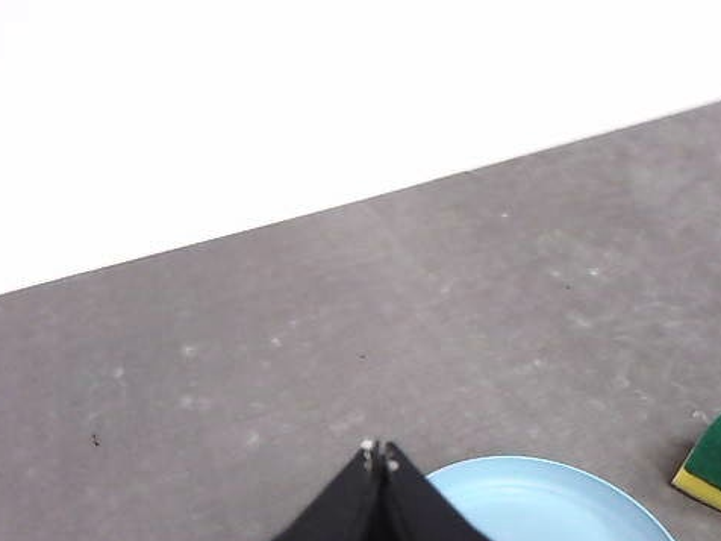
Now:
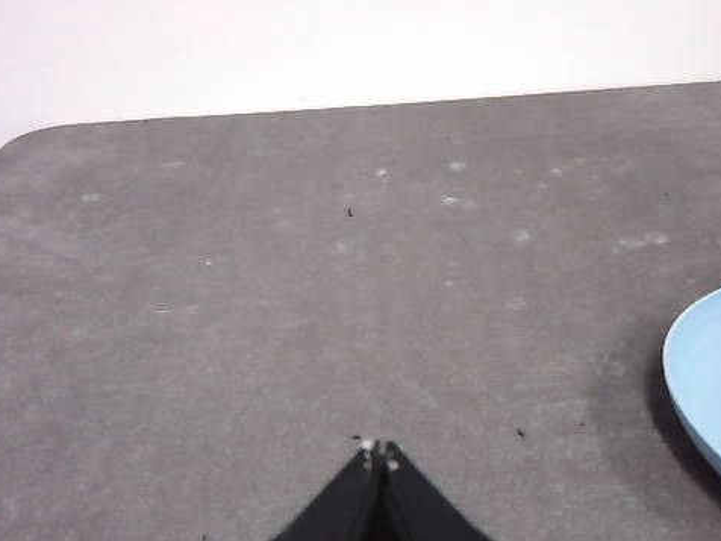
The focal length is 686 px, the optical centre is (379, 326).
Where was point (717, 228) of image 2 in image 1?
[400, 395]
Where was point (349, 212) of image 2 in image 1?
[94, 443]
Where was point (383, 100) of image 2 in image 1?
[108, 266]
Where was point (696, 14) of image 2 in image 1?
[367, 148]
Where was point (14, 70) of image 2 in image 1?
out of view
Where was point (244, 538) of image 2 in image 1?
out of view
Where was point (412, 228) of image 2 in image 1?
[156, 450]
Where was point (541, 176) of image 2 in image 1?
[263, 353]
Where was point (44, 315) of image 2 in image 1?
out of view
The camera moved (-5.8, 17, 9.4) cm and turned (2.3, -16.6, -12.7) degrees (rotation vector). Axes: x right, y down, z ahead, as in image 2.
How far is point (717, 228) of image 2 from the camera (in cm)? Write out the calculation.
Match in image 1: (400, 395)
Lens distortion: small
Corrected for the turn = (400, 395) rotated by (-2.3, 16.6, 12.7) degrees = (585, 453)
Shift in y = 453 − 228 = 225 px
Pixels from centre = 453 − 326 = 127 px
Depth = (focal length × move down − pixels from centre × move ahead) / shift = (686 × 17 − 127 × 9.4) / 225 = (11662 − 1193.8) / 225 = 10468.2 / 225 = 46.5 cm
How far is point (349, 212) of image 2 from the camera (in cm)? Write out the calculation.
Match in image 1: (94, 443)
Lens distortion: small
Corrected for the turn = (94, 443) rotated by (-2.3, 16.6, 12.7) degrees = (285, 421)
Shift in y = 421 − 212 = 209 px
Pixels from centre = 421 − 326 = 95 px
Depth = (focal length × move down − pixels from centre × move ahead) / shift = (686 × 17 − 95 × 9.4) / 209 = (11662 − 893) / 209 = 10769 / 209 = 51.5 cm
